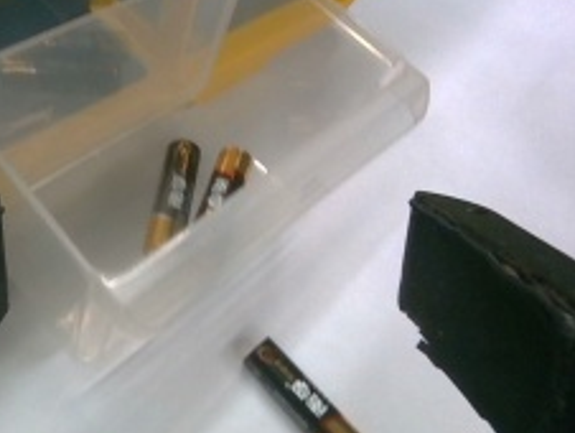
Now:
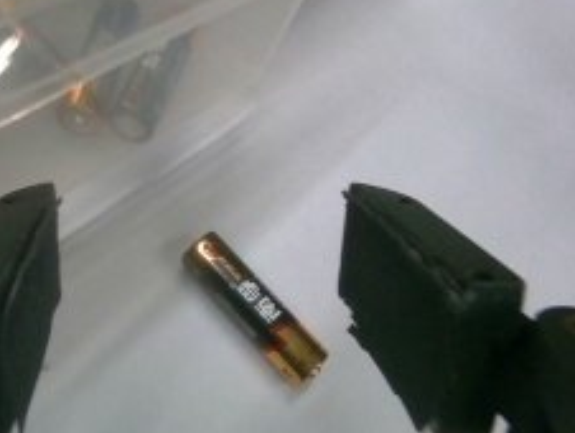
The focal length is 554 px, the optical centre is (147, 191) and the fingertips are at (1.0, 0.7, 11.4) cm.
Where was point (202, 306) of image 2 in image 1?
[260, 398]
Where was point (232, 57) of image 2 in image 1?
[275, 183]
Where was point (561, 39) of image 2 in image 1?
[554, 134]
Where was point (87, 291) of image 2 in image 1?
[166, 390]
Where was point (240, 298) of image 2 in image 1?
[293, 395]
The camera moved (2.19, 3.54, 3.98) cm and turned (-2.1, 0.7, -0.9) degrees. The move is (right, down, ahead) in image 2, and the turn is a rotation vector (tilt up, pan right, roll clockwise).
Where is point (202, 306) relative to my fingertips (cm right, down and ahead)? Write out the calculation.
In image 1: (260, 398)
Lens distortion: small
With the camera's turn undone = (260, 398) rotated by (2.1, -0.7, 0.9) degrees = (249, 376)
Parallax in y = 376 - 306 = 70 px
Pixels from centre = 376 - 191 = 185 px
Depth = (focal length * move down - pixels from centre * move ahead) / parallax = (554 * 3.54 - 185 * 3.98) / 70 = (1961.16 - 736.3) / 70 = 1224.86 / 70 = 17.5 cm
Right of the camera = (x - centre x) * depth / focal length = (202 - 147) * 17.5 / 554 = 1.7 cm
Down from the camera = (y - centre y) * depth / focal length = (306 - 191) * 17.5 / 554 = 3.6 cm
Offset = (right, down, depth) - fingertips = (1.7, 3.6, 17.5) - (1.0, 0.7, 11.4) = (0.7, 2.9, 6.1) cm
Between the fingers? no
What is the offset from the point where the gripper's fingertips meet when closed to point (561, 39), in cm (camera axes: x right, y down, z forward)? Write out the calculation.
In image 1: (554, 134)
Lens distortion: small
With the camera's turn undone = (554, 134) rotated by (2.1, -0.7, 0.9) degrees = (546, 120)
Parallax in y = 120 - 39 = 81 px
Pixels from centre = 120 - 191 = -71 px
Depth = (focal length * move down - pixels from centre * move ahead) / parallax = (554 * 3.54 - (-71) * 3.98) / 81 = (1961.16 - (-282.58)) / 81 = 2243.74 / 81 = 27.7 cm
Right of the camera ≈ 20.9 cm
Down from the camera ≈ -7.7 cm
Offset = (right, down, depth) - fingertips = (20.9, -7.7, 27.7) - (1.0, 0.7, 11.4) = (19.9, -8.4, 16.3) cm
Between the fingers? no
